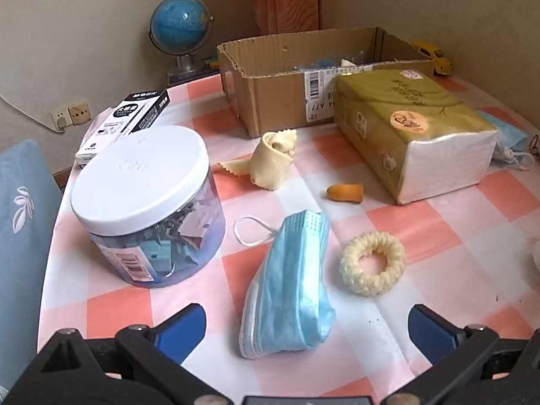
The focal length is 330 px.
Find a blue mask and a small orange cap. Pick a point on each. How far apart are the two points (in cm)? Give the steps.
Blue mask: pixel (289, 287), depth ≈ 16.6 cm
Small orange cap: pixel (346, 193), depth ≈ 24.8 cm
Gap in the image plane ≈ 6.9 cm
Depth gap = 24.8 - 16.6 = 8.2 cm
Distance = sqrt(gap in the image plane^2 + depth gap^2) = sqrt(6.9^2 + 8.2^2) = 10.7 cm
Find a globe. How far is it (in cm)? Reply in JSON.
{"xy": [180, 30], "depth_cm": 84.0}
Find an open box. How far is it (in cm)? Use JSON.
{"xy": [311, 76], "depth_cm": 28.8}
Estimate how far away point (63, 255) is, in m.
0.228
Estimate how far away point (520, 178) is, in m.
0.272
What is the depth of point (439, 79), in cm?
44.0
